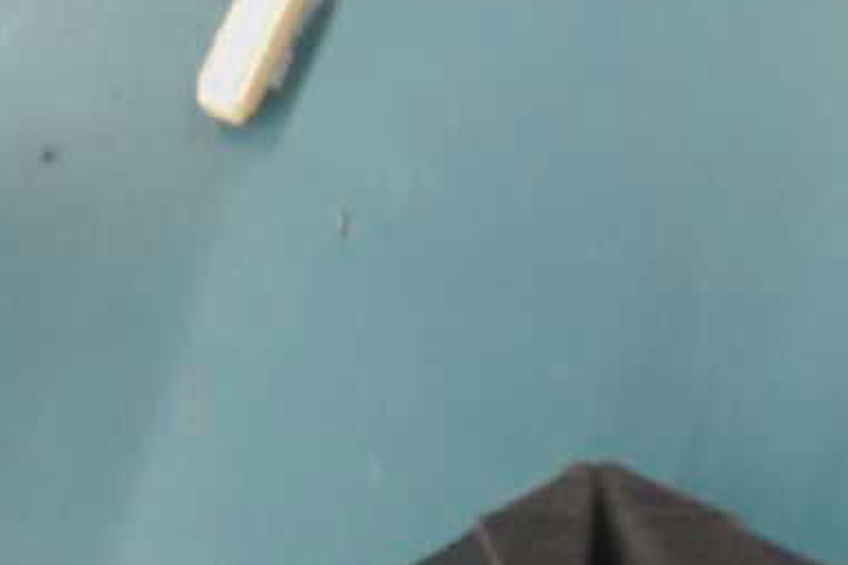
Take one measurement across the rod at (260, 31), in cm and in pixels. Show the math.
Real size ≈ 1.0 cm
Edge pixels: (224, 14), (295, 49)
Size in pixels = √((295 - 224)² + (49 - 14)²) = 79 px
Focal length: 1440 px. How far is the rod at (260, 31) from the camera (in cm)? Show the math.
Distance from the camera = focal length × real size / size in pixels = 1440 × 1.0 / 79 = 18.2 cm
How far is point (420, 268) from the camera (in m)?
0.193
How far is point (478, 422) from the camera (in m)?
0.191
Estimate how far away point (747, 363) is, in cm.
19.3
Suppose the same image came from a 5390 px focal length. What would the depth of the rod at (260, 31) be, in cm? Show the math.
Distance from the camera = focal length × real size / size in pixels = 5390 × 1.0 / 79 = 68.2 cm
